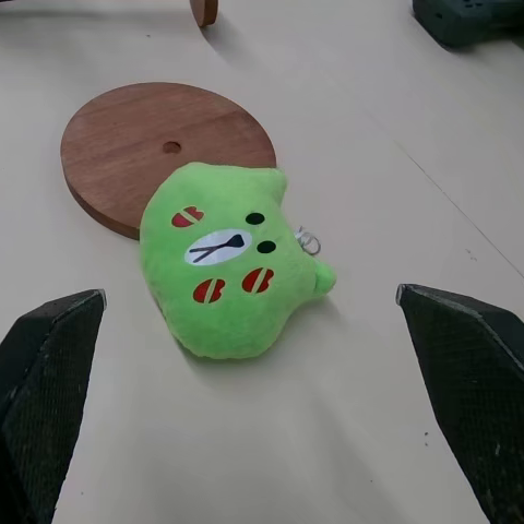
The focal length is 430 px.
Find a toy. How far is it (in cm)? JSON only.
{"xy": [228, 272], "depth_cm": 19.8}
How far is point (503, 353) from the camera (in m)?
0.067
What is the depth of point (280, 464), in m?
0.199
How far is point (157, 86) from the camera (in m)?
0.318
